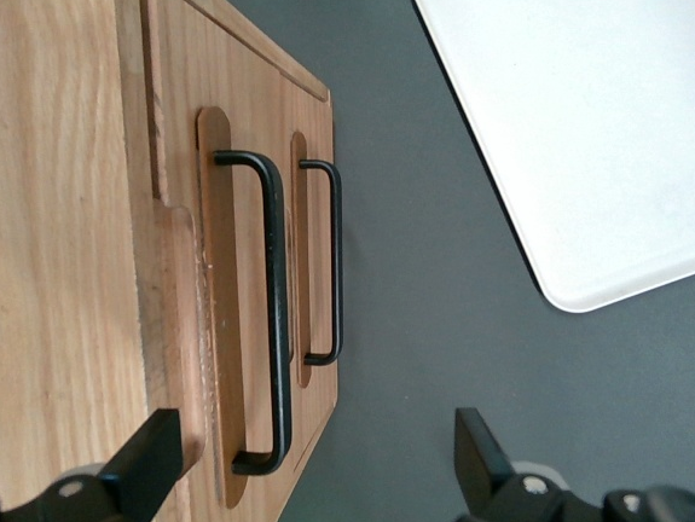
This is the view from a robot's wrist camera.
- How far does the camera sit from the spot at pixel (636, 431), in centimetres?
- 47.4 cm
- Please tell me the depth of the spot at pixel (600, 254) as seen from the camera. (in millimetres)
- 452 mm
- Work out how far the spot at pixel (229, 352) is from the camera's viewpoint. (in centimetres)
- 24.1 cm
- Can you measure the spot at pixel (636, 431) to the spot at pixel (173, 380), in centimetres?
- 47.6 cm
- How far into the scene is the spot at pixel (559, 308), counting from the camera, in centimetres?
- 47.0 cm
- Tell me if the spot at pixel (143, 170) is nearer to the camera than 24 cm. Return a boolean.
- true
